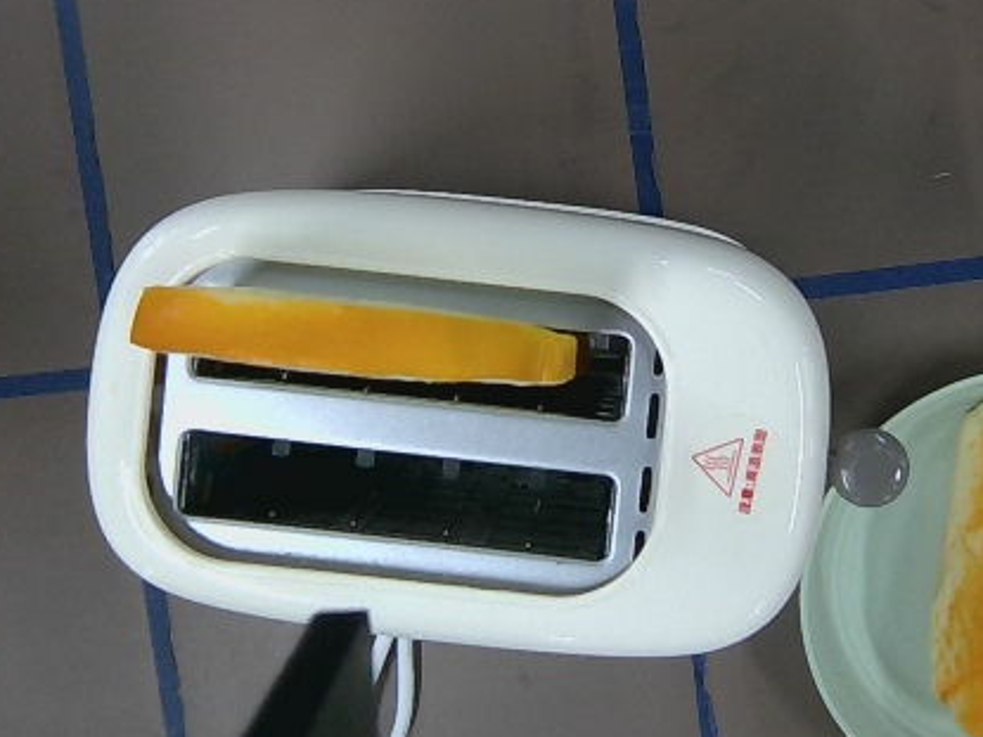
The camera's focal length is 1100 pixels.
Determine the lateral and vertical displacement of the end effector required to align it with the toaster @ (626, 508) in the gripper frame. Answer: 1.0 cm to the left, 4.3 cm down
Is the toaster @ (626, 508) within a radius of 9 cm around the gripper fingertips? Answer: No
